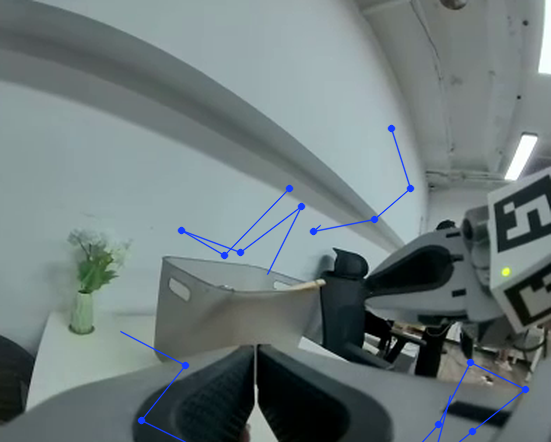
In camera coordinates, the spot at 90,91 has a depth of 41.9 cm.
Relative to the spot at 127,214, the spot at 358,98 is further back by 75.2 cm.
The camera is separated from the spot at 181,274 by 34.7 cm.
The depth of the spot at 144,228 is 56.6 cm.
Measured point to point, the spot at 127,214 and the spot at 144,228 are 6.6 cm apart.
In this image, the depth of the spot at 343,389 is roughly 6.0 cm.
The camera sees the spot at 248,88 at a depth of 62.3 cm.
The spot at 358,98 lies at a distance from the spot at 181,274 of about 149.2 cm.
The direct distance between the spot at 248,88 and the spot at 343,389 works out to 75.1 cm.
